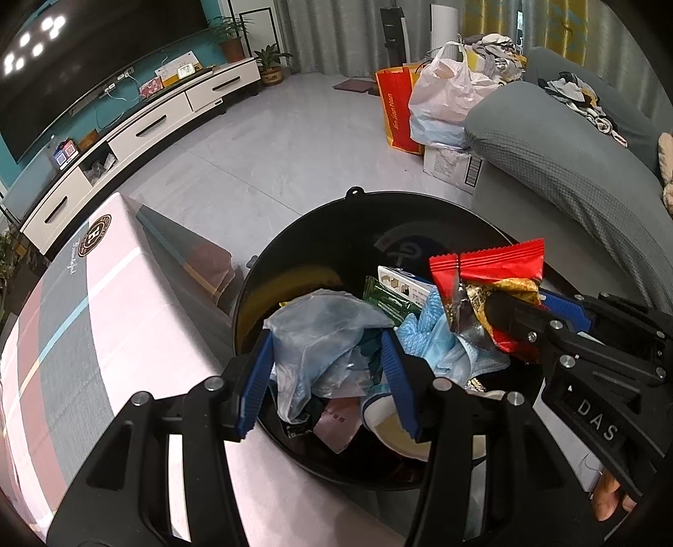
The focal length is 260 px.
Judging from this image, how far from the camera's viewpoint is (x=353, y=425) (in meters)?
0.160

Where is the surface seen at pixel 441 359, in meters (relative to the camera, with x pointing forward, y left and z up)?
(0.167, -0.084, -0.065)

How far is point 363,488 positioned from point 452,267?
0.419 feet

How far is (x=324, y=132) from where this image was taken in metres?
1.138

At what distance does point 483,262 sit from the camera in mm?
117

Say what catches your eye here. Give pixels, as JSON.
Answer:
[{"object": "clear plastic bag", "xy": [320, 337]}]

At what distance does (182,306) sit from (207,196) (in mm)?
916

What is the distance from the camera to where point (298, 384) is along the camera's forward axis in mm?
98

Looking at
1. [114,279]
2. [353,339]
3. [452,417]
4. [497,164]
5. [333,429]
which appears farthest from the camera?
[497,164]

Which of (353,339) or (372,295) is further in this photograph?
(372,295)

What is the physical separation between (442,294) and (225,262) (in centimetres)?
56.3

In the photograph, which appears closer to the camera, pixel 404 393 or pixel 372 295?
pixel 404 393

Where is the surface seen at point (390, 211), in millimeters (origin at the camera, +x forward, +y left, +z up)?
(226, -59, 54)

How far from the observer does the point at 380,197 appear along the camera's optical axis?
214 mm

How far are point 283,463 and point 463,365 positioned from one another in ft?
0.431

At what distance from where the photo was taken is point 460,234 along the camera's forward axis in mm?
211

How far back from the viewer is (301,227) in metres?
0.208

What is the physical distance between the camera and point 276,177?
97.1 centimetres
